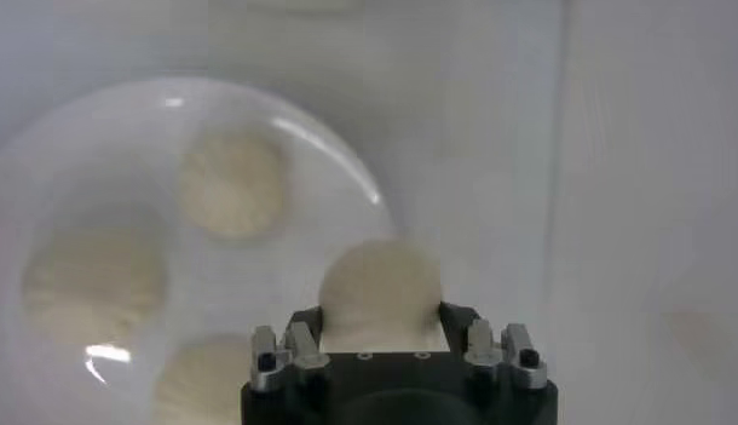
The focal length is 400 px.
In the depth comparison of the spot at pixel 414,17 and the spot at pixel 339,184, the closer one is the spot at pixel 339,184.
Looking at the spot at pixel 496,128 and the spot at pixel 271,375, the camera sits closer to the spot at pixel 271,375.
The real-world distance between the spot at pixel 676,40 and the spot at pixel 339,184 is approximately 17 in.
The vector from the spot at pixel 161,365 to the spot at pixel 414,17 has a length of 15 in.
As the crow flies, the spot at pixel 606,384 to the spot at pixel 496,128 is 12 in.
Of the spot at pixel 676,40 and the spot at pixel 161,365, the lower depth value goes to the spot at pixel 161,365.
